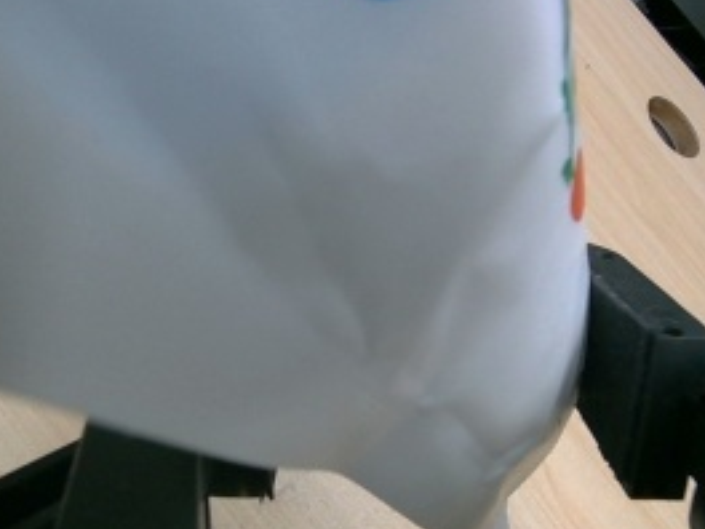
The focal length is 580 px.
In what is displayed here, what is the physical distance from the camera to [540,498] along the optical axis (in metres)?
0.22

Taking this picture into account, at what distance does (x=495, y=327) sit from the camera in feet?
0.24

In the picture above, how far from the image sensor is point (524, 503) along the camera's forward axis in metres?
0.22

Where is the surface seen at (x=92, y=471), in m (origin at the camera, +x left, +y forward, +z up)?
(0.025, 0.058, -0.020)

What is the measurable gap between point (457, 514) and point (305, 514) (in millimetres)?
110

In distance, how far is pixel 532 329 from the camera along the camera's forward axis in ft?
0.25

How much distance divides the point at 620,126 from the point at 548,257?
32.3cm

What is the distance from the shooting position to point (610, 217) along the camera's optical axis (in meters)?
0.31

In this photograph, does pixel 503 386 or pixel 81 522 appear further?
pixel 503 386

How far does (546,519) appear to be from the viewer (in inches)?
8.57

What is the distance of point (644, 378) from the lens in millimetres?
72

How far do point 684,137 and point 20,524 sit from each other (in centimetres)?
44.2

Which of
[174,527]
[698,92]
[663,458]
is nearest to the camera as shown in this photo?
[174,527]

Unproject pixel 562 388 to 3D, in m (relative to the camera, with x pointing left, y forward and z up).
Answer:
(-0.031, 0.084, -0.018)

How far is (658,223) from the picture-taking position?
32.7 cm

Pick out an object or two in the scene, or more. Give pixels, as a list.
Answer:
- white bag (212,193)

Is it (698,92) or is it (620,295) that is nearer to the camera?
(620,295)
